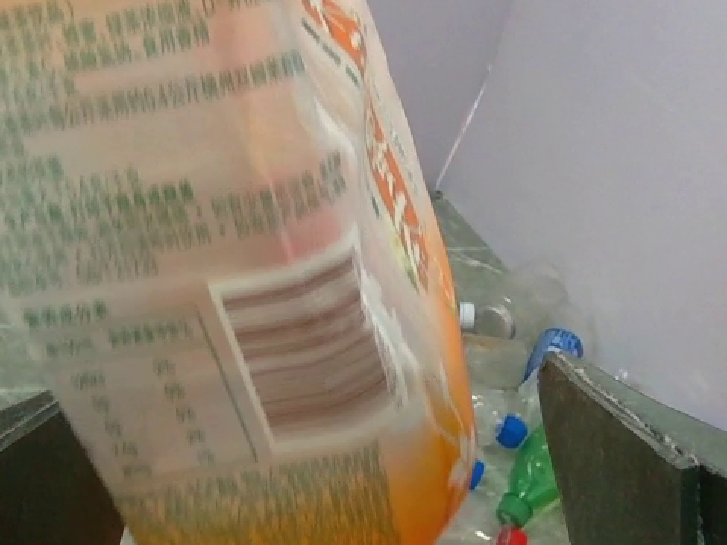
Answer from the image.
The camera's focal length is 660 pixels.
<question>Depth to the spot at x=507, y=38, please. (Unit: inches) Reply in plain English.</question>
<answer>The spot at x=507, y=38 sits about 34.3 inches away.</answer>
<question>How far from the spot at x=5, y=542 is the spot at x=619, y=295, in inches? Reply in plain English.</question>
<answer>The distance is about 31.1 inches.</answer>
<question>What distance separates the spot at x=536, y=313 from the camera, in inches? Reply in plain English.</question>
<answer>I'd say 31.9 inches.</answer>
<question>What's the spatial distance between the spot at x=536, y=313 and the spot at x=616, y=12, in inches? Reply in plain English.</question>
<answer>That's roughly 14.0 inches.</answer>
